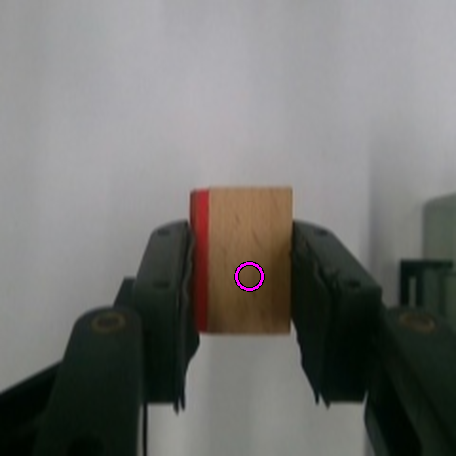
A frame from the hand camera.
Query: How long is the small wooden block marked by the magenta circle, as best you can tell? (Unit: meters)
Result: Approximately 0.029 meters.
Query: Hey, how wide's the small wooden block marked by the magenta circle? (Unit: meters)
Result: Approximately 0.020 meters.
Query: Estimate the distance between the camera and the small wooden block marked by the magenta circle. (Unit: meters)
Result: Approximately 0.084 meters.
